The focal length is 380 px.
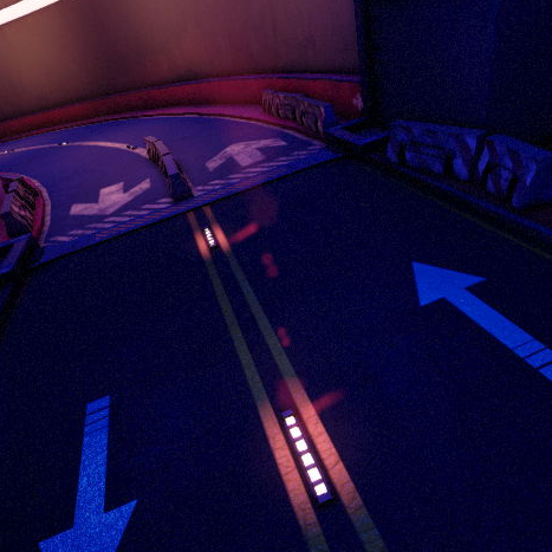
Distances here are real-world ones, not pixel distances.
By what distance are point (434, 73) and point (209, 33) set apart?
686 inches

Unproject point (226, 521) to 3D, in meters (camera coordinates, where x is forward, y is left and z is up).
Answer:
(3.73, 0.51, -2.55)

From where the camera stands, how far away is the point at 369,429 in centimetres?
421

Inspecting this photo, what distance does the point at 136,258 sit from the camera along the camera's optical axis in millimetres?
9371

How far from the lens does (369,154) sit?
35.5 ft

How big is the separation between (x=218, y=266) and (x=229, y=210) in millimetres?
2775

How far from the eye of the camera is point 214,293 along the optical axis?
286 inches

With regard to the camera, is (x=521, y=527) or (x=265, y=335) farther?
(x=265, y=335)

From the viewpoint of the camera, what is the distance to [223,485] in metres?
4.06

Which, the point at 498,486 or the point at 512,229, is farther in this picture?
the point at 512,229

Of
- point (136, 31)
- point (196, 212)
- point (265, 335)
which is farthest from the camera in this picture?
point (136, 31)

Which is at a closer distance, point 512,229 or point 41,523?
point 41,523

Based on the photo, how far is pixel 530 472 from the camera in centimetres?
346

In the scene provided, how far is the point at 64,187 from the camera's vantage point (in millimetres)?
16917

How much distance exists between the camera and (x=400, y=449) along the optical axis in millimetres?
3933

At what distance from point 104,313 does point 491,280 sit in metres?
7.03

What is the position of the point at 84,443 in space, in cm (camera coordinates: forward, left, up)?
(500, 261, -230)

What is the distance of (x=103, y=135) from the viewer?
84.6ft

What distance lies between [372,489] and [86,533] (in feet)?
10.4

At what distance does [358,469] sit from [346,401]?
0.89m

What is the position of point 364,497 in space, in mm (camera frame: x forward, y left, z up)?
(3619, -889, -2224)

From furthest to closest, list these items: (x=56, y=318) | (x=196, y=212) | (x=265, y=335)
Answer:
(x=196, y=212)
(x=56, y=318)
(x=265, y=335)

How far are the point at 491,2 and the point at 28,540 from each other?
10738mm
